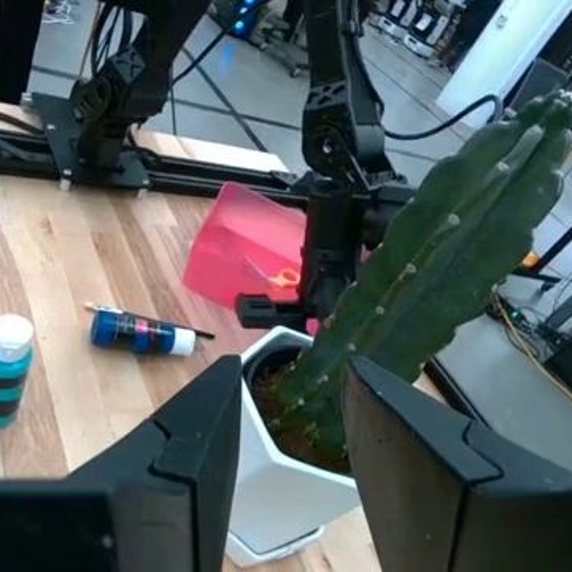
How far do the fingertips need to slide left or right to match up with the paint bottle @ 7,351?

Probably 17.4 centimeters to the left.

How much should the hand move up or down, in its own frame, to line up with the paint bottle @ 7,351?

It's 11.0 centimeters down.

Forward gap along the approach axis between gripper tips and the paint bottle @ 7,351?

22.0 centimeters along the approach axis.

